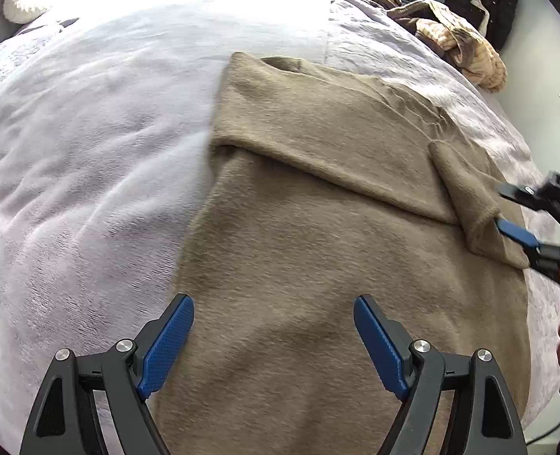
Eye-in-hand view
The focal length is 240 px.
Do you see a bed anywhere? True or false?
True
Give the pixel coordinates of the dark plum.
Dark plum not found
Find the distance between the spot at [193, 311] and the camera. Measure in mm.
111
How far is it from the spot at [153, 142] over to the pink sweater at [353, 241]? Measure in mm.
Pink sweater not visible
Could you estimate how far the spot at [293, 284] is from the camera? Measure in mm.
136
